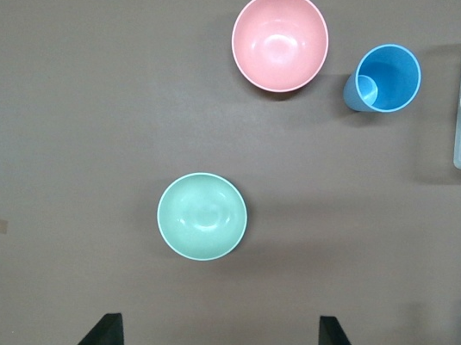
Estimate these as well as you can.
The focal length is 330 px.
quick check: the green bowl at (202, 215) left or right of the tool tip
It's left for the green bowl at (202, 215).

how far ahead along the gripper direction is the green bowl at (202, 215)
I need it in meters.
Approximately 0.385 meters.

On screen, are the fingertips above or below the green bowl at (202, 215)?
In the camera image, the fingertips are below the green bowl at (202, 215).

